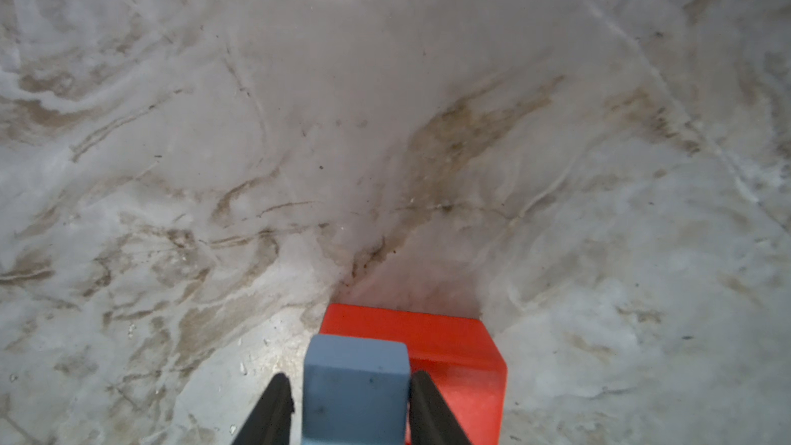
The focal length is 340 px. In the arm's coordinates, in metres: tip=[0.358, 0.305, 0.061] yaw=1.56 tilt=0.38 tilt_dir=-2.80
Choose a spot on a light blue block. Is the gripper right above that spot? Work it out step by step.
Light blue block: at (356, 371)
Where the gripper would land: (347, 391)
Gap right in the picture ≈ 0.003 m
Gap up in the picture ≈ 0.008 m
Picture right, in the arm's axes = (cos(yaw), sin(yaw)) = (cos(1.56), sin(1.56)) = (0.011, 1.000)
Picture up, in the arm's axes = (-sin(yaw), cos(yaw)) = (-1.000, 0.011)
Move = gap right × picture right + gap up × picture up = 0.003 × (0.011, 1.000) + 0.008 × (-1.000, 0.011) = (-0.008, 0.003) m
Target = tip + move = (0.358, 0.305) + (-0.008, 0.003) = (0.350, 0.308) m
Length of the move = √((-0.008)² + 0.003²) = 0.009 m
Lined up (within 0.02 m)? 0.009 < 0.02, so yes
